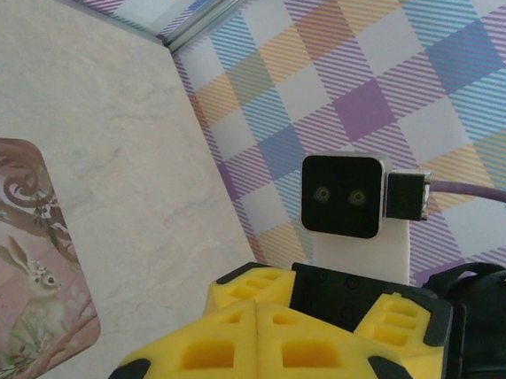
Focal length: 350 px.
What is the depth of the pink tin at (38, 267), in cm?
27.3
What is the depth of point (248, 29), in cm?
72.7
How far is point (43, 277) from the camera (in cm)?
25.7
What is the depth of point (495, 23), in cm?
54.1
